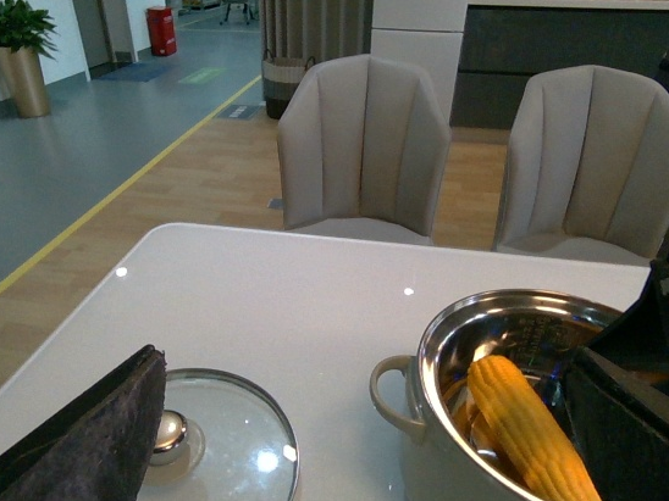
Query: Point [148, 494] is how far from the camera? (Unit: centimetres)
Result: It's 41.4 centimetres away.
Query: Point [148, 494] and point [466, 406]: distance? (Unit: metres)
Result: Close to 0.291 metres.
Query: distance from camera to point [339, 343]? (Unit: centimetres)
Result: Its depth is about 61.8 centimetres.
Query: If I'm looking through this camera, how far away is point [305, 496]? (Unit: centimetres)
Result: Roughly 43.3 centimetres.
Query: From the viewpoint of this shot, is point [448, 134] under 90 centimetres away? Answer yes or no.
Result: no
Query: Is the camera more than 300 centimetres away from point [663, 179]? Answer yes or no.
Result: no
